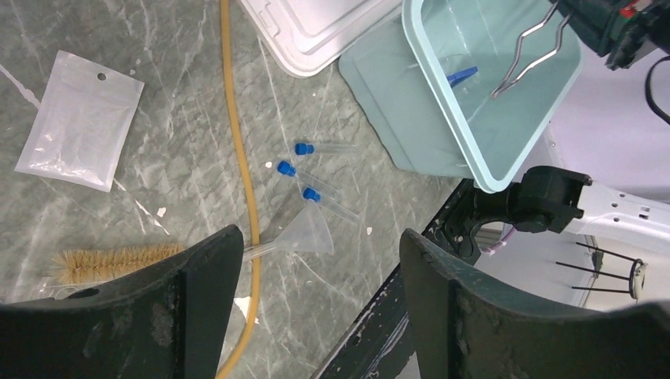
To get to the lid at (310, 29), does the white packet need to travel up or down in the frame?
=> up
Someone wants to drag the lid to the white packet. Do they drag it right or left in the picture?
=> left
